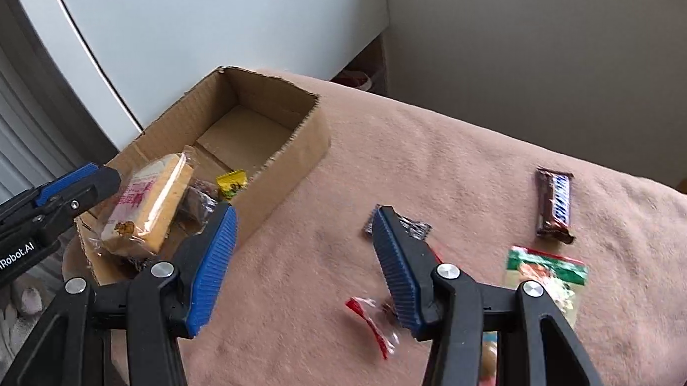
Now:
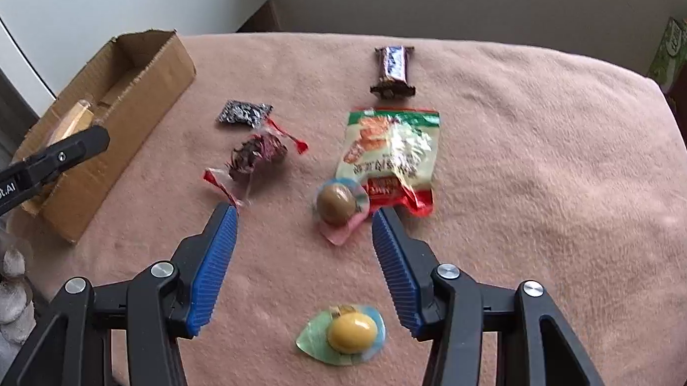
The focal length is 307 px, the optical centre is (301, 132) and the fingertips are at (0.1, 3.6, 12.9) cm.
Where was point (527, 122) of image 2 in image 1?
[643, 280]
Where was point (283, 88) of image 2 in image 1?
[442, 201]
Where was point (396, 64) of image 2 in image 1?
[563, 204]
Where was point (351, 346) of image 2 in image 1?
out of view
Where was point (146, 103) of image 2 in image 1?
[274, 185]
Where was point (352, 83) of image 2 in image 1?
[514, 212]
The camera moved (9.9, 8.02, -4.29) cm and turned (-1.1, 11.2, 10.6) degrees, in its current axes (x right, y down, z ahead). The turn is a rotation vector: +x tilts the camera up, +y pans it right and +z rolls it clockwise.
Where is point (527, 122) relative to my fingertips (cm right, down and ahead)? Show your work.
In image 1: (643, 280)
Lens distortion: too large to triangulate
Depth by eye: about 20.8 cm
Right of the camera: about 19.2 cm
Down from the camera: about -0.8 cm
From the fingertips = (right, down, depth) - fingertips = (19.2, -0.8, 20.8) - (0.1, 3.6, 12.9) = (19.1, -4.4, 7.9) cm
If I closed now, would that point be between the fingertips? no
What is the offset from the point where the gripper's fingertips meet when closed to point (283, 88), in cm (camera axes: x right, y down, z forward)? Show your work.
In image 1: (442, 201)
Lens distortion: too large to triangulate
Depth by eye: about 30.5 cm
Right of the camera = (x - centre x) * depth / focal length = (283 - 301) * 30.5 / 307 = -1.8 cm
Down from the camera = (y - centre y) * depth / focal length = (88 - 132) * 30.5 / 307 = -4.4 cm
From the fingertips = (right, down, depth) - fingertips = (-1.8, -4.4, 30.5) - (0.1, 3.6, 12.9) = (-1.9, -8.0, 17.6) cm
If I closed now, would that point be between the fingertips? no
